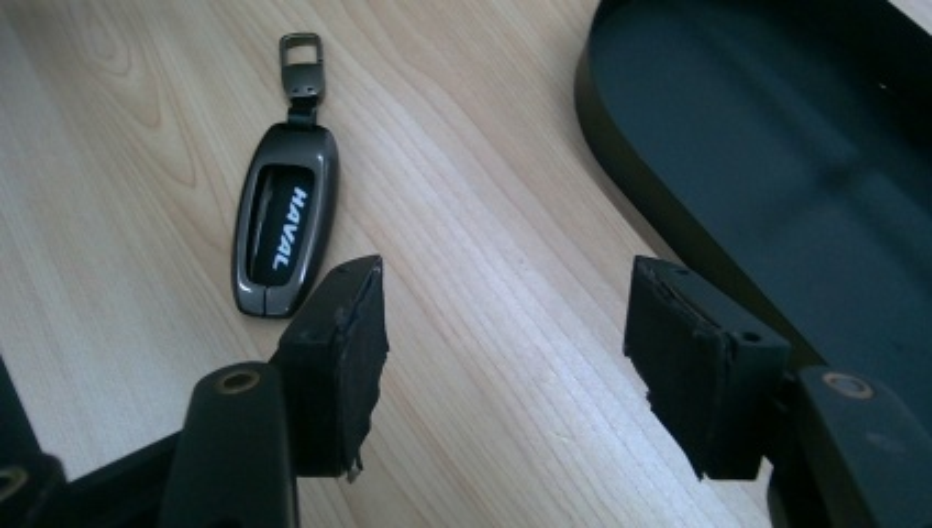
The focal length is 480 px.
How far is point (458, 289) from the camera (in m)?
0.21
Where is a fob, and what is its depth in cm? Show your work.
Location: (289, 188)
Endpoints: (251, 166), (334, 187)
Apparent size = √((334 - 251)² + (187 - 166)²) = 86 px
Real size ≈ 3.7 cm
Distance = focal length · real size / apparent size = 480 · 3.7 / 86 = 20.7 cm
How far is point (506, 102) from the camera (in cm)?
24.2
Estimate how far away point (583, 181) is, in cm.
23.0
